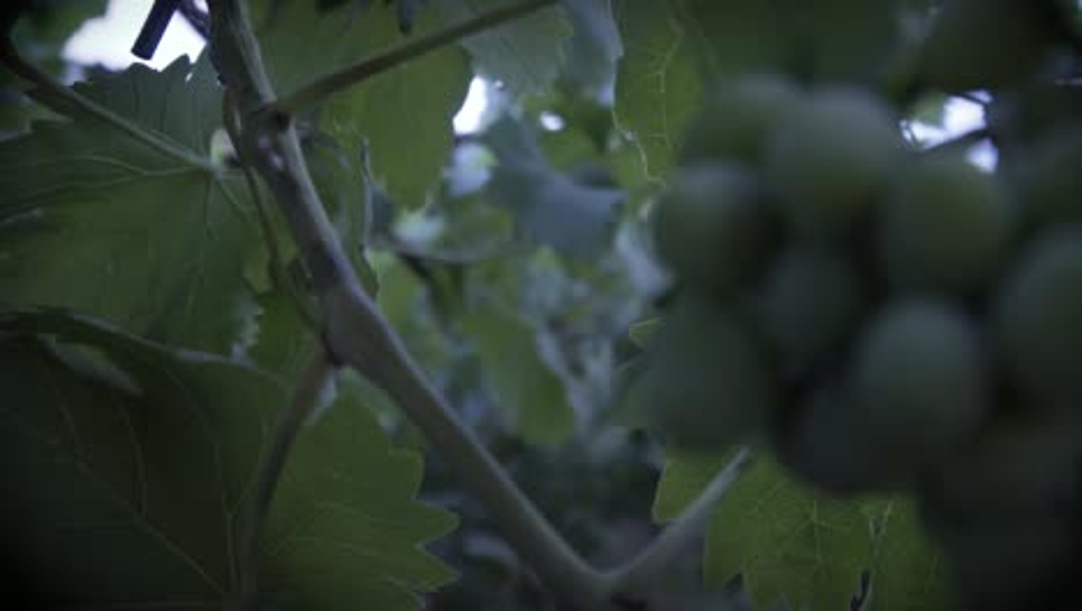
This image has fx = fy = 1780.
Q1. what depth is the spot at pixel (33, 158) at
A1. 19 inches

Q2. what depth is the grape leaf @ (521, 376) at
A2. 38 inches

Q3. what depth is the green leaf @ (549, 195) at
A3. 33 inches

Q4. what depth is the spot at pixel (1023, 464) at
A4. 11 inches

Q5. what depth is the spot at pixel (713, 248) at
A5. 11 inches

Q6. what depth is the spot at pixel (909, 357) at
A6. 11 inches

